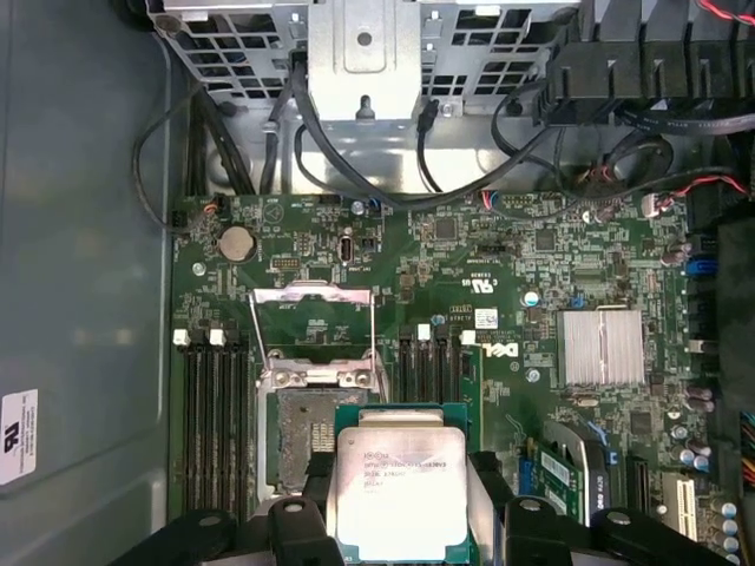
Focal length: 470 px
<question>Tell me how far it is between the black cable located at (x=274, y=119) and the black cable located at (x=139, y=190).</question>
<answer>around 98 mm</answer>
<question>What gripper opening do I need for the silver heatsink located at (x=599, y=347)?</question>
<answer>around 45 mm</answer>
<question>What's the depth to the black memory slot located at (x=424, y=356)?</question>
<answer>around 266 mm</answer>
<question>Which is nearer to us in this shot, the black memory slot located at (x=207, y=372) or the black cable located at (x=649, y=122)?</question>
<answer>the black cable</answer>
